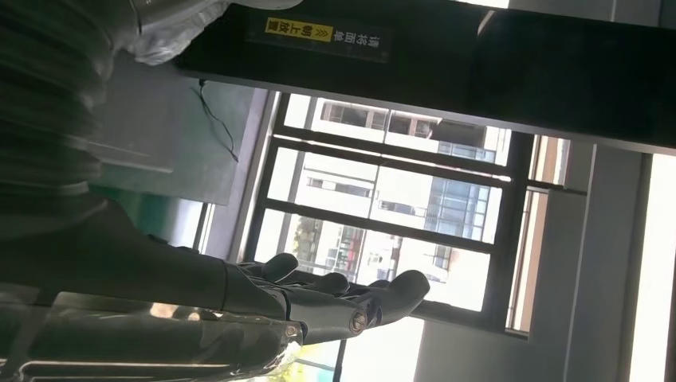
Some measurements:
Depth to point (565, 250), please. Give it in metres. Just the number.
2.40
Find the distance between point (565, 250) and point (408, 132). Give it in metres. Just the number.
1.44
Is it the case that point (317, 134) lies farther from the camera than point (512, 220)?
yes
Please tell me the depth of point (408, 132) as seen from the camera. Give it in metres. Just the number.
2.87
distance from point (512, 220) to point (634, 53)? Give it in metres. Just the number.
2.33
